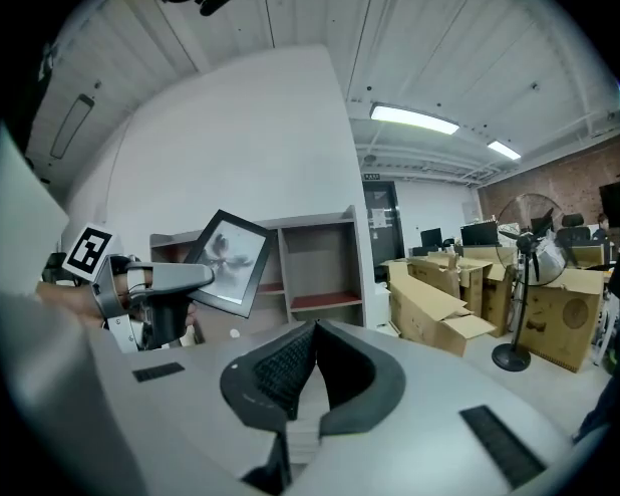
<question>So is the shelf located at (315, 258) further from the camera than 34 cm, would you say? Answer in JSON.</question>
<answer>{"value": true}</answer>
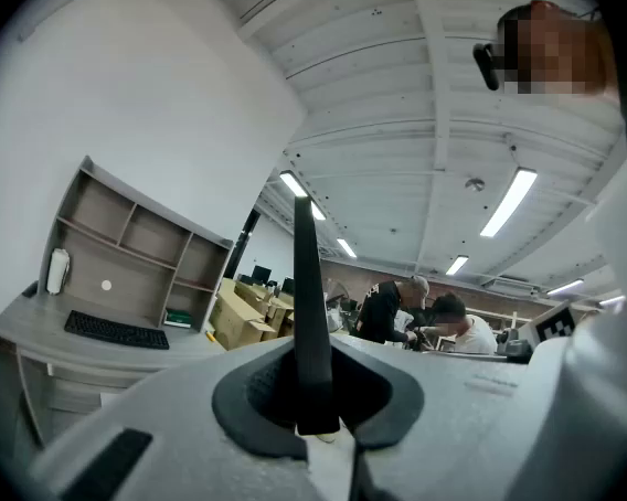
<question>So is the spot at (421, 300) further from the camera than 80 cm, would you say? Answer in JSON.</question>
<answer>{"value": true}</answer>
